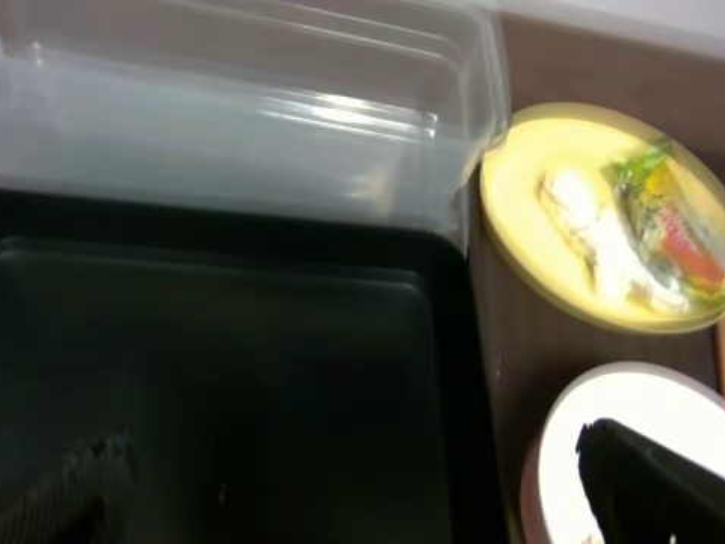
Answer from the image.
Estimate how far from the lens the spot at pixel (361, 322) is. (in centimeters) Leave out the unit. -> 27.7
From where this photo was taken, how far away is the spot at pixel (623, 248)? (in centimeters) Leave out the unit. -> 31.3
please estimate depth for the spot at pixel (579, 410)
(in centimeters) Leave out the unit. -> 22.3
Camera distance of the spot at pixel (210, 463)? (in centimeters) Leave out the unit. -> 22.3
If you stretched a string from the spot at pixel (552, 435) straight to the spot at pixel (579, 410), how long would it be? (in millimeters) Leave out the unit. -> 20
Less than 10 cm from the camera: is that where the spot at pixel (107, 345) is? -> No.
